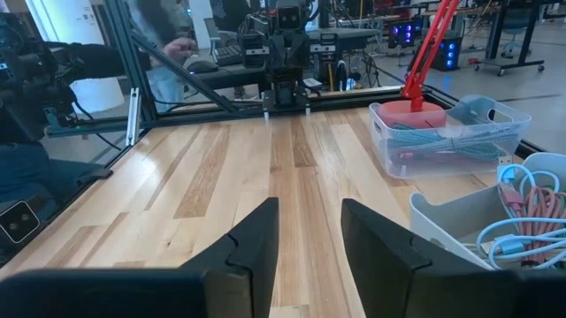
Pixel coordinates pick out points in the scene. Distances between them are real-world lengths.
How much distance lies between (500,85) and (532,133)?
4.903 ft

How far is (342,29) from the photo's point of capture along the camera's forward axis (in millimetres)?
1173

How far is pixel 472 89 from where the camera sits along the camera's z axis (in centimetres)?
343.0

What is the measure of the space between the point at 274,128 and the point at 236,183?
0.230m

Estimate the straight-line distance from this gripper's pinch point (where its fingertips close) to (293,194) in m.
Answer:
0.305

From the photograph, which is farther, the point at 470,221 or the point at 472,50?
the point at 472,50

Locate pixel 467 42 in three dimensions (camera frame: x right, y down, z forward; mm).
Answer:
(3043, -1947, 4710)

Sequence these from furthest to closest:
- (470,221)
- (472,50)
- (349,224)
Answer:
(472,50) > (470,221) > (349,224)

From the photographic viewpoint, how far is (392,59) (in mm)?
5161

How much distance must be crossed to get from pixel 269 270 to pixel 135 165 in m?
0.545

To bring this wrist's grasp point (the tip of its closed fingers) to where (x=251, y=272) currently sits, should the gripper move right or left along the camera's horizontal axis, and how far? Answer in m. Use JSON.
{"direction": "left", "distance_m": 0.017}

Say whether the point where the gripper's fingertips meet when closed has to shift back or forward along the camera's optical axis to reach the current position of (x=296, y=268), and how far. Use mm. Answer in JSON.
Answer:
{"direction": "forward", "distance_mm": 183}

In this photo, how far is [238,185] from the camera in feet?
1.475

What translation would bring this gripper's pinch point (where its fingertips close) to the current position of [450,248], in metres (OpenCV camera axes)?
(0.112, 0.047, 0.100)

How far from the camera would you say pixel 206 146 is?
0.599 meters

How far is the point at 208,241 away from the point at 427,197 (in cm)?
28.6

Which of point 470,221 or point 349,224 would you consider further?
point 470,221

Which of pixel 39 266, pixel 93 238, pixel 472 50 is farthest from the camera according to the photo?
pixel 472 50

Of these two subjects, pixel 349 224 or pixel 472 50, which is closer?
pixel 349 224

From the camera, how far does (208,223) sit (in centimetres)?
37.2

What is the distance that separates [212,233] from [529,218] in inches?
12.48

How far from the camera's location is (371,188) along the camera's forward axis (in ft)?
1.338

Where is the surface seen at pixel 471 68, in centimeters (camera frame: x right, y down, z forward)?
(286.4, -139.9, 433.0)

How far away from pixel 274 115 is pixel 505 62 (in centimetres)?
490.7

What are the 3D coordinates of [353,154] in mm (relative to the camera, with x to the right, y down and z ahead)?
(122, -11, 505)

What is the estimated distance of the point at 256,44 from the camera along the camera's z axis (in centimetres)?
56.2

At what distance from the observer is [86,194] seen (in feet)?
1.525
